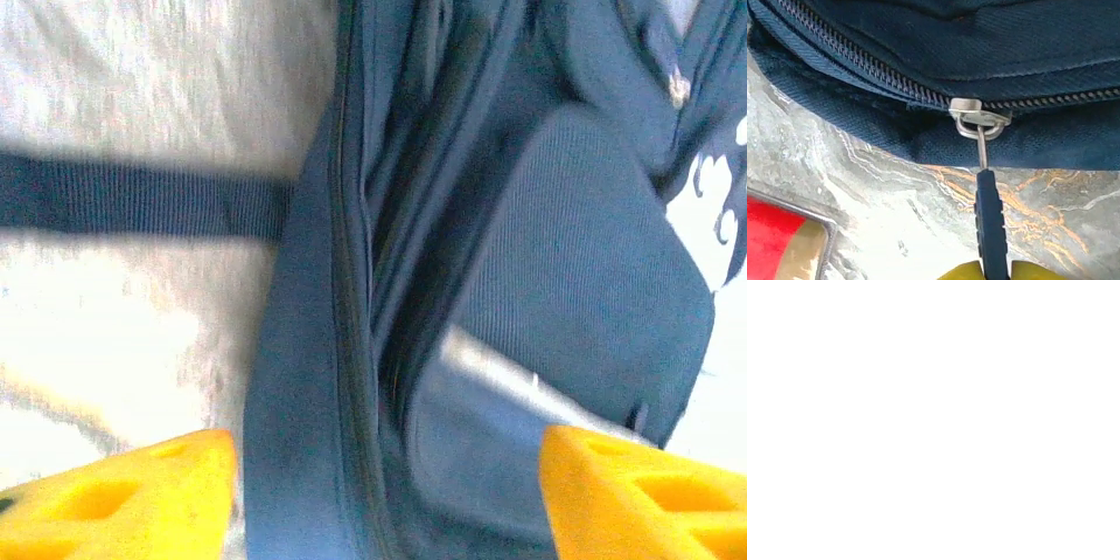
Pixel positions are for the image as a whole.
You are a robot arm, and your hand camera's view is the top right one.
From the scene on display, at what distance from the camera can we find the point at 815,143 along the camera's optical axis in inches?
8.28

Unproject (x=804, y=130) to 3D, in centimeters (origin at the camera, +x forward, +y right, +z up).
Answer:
(21.2, -5.9, 0.4)

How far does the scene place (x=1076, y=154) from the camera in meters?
0.14

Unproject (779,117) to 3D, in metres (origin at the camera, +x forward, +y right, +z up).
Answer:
(0.215, -0.071, 0.011)

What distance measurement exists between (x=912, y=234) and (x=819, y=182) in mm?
51

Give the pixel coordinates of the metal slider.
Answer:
[979, 118]

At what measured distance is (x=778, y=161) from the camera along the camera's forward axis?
219mm

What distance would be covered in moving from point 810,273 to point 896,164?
2.62 inches

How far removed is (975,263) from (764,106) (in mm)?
159

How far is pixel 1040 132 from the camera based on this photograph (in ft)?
0.46

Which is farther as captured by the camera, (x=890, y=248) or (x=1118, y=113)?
(x=890, y=248)

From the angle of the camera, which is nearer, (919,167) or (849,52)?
(849,52)

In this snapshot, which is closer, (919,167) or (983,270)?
(983,270)

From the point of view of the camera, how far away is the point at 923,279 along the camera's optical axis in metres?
0.20

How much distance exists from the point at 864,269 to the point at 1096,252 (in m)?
0.10

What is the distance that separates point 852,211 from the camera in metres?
0.21

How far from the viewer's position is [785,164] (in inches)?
8.58

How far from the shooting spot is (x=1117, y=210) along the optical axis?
0.17 m
